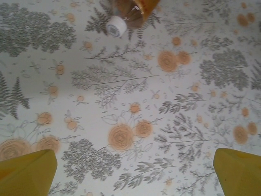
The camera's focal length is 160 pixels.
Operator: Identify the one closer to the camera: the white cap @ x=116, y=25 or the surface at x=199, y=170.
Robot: white cap @ x=116, y=25
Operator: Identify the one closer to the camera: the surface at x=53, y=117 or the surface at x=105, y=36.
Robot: surface at x=53, y=117
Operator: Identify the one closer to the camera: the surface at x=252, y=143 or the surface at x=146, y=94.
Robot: surface at x=146, y=94
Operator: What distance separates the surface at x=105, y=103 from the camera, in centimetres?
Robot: 25.9
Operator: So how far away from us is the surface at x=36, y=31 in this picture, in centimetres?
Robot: 25.0
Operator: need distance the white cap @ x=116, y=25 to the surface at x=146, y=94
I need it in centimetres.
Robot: 12.4
